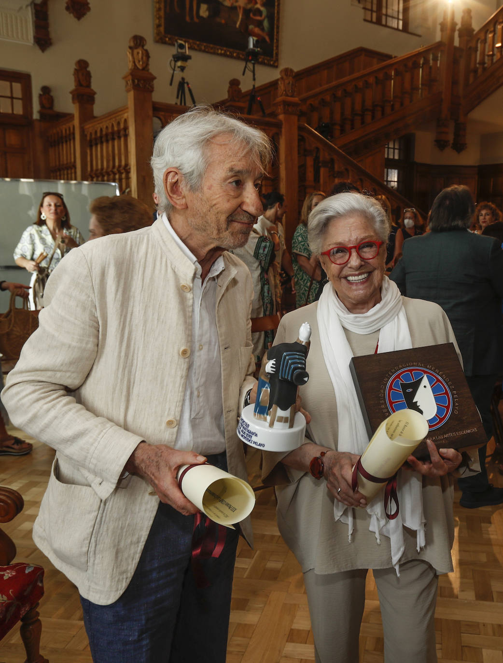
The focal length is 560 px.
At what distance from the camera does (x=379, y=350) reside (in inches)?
64.7

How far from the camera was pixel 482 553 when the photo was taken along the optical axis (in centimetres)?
293

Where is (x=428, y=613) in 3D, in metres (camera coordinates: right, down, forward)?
(0.49, 0.78, 1.55)

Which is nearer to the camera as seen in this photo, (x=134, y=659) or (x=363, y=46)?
(x=134, y=659)

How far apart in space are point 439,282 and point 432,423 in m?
1.81

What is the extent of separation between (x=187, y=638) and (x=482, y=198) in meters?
13.4

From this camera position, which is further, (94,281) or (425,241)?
(425,241)

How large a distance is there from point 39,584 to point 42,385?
1.00 meters

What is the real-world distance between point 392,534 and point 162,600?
63 centimetres

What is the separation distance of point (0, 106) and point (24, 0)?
4.86ft

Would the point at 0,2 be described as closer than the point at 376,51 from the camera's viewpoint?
Yes

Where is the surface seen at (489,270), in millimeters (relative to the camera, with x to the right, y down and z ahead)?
(1277, -327, 3020)

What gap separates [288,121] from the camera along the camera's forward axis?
696 centimetres

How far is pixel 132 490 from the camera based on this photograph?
4.09 feet

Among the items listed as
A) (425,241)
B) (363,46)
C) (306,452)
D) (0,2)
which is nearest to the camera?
(306,452)

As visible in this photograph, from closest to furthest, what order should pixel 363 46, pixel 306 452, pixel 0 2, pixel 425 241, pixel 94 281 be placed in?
pixel 94 281, pixel 306 452, pixel 425 241, pixel 0 2, pixel 363 46

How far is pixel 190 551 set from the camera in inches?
53.2

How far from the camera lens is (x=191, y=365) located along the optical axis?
1.33 m

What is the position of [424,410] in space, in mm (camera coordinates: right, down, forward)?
(450, 206, 1470)

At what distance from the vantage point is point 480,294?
3.07m

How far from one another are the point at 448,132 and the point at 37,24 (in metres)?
7.79

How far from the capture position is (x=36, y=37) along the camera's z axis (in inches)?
325

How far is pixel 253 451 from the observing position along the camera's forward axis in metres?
4.25
